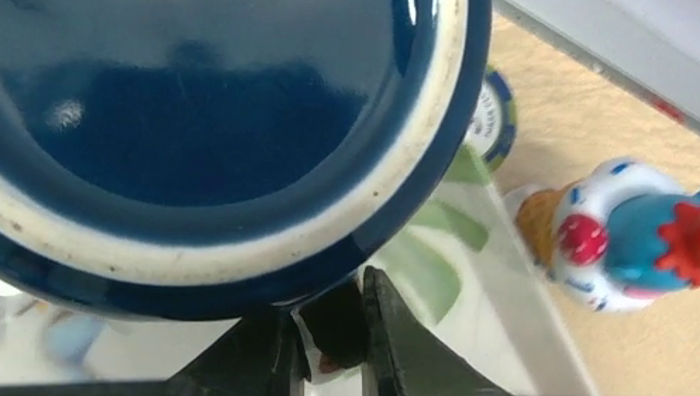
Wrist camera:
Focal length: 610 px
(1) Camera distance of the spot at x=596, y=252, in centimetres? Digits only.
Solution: 14.6
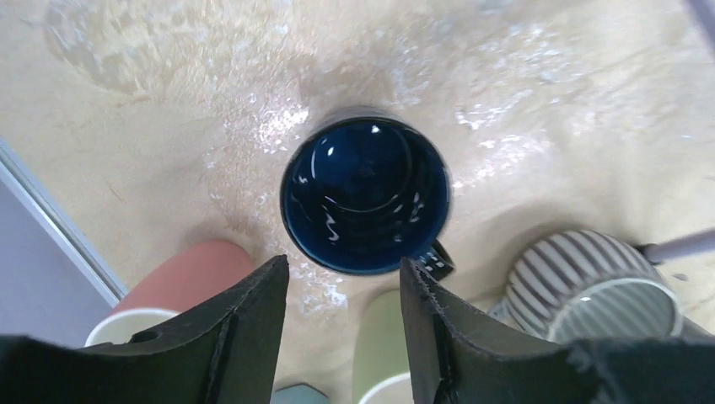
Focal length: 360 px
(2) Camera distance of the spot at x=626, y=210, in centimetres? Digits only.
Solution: 29.0
